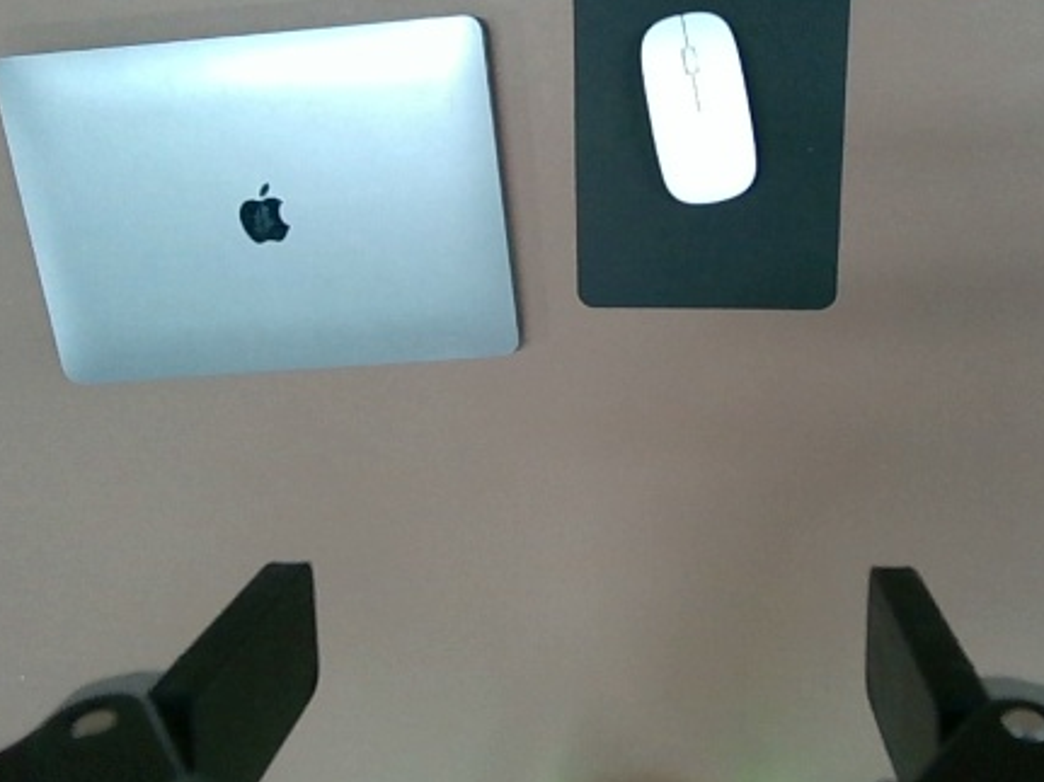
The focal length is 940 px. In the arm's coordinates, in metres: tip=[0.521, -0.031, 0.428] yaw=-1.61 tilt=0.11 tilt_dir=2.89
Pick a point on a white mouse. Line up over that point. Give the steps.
White mouse: pixel (693, 73)
Spot straight below the gripper: (649, 223)
Gap right in the image ≈ 0.027 m
Gap up in the image ≈ 0.091 m
Image right, in the arm's axes = (cos(yaw), sin(yaw)) = (cos(-1.61), sin(-1.61)) = (-0.039, -0.999)
Image up, in the arm's axes = (-sin(yaw), cos(yaw)) = (0.999, -0.039)
Move = gap right · image right + gap up · image up = 0.027 · (-0.039, -0.999) + 0.091 · (0.999, -0.039) = (0.090, -0.031) m
Goal = tip + move = (0.521, -0.031) + (0.090, -0.031) = (0.611, -0.062) m
Length of the move = √(0.090² + (-0.031)²) = 0.095 m
Lined up before moving (within 0.02 m)? 0.095 ≥ 0.02, so no
